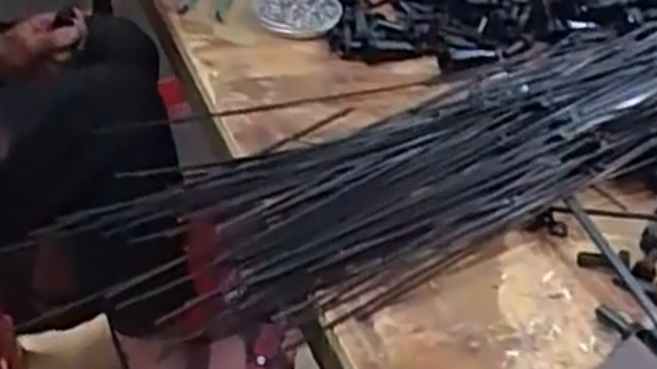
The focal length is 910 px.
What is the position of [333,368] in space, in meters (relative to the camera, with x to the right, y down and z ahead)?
(0.004, 0.121, 0.597)

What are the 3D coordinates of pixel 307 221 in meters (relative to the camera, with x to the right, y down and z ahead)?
(-0.015, 0.027, 0.660)

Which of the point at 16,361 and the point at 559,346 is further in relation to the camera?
the point at 16,361

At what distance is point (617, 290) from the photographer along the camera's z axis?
0.64m

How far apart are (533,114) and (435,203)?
13.8 centimetres

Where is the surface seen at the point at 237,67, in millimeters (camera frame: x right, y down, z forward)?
(-83, -106, 831)

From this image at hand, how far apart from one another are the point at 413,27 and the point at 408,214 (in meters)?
0.31

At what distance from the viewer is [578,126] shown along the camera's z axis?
73.6 centimetres

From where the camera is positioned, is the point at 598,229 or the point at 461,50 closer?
the point at 598,229

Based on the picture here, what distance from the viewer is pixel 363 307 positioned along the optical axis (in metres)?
0.60

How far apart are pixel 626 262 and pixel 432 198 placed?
149 mm

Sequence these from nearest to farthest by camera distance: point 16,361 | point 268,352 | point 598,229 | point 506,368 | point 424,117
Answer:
point 506,368 < point 598,229 < point 424,117 < point 268,352 < point 16,361

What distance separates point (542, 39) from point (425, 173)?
1.002 feet

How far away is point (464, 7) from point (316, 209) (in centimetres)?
37.6

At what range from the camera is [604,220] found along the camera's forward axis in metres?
0.69

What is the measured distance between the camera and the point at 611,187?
0.74m

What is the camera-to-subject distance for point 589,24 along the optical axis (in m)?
0.94

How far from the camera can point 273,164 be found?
0.70 metres

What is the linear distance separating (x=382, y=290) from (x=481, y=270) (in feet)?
0.28

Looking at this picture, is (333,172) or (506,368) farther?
(333,172)

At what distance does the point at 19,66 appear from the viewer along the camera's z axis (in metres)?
1.01

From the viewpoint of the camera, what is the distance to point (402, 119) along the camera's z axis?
0.79 m

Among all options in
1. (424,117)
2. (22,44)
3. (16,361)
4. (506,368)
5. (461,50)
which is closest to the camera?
(506,368)
